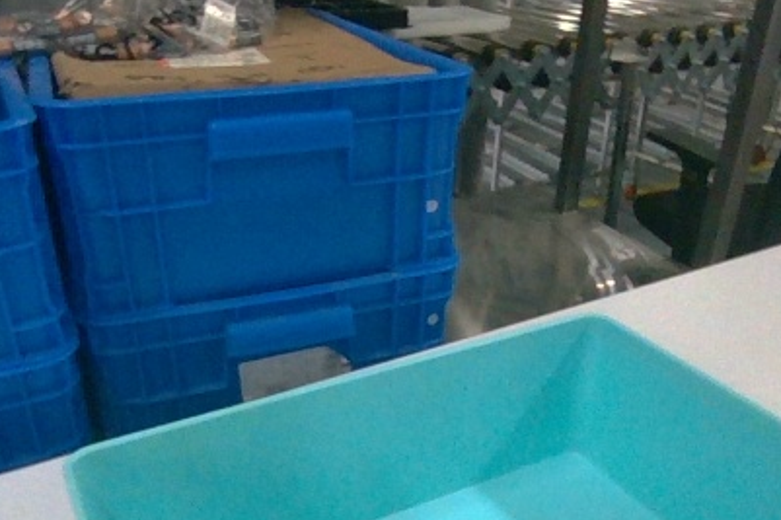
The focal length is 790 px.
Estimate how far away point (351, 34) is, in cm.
79.8
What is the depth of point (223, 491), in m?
0.404
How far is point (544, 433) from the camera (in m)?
0.498
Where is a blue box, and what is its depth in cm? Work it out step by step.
Position in the image: (197, 197)
Opposite edges: (54, 191), (456, 126)
Apparent size = √((456 − 54)² + (191 − 126)²) = 407 px
True size ≈ 30.7 cm
Distance = focal length × true size / apparent size = 790 × 30.7 / 407 = 59.6 cm
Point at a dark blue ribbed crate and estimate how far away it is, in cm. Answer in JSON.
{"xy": [154, 367], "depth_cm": 61.2}
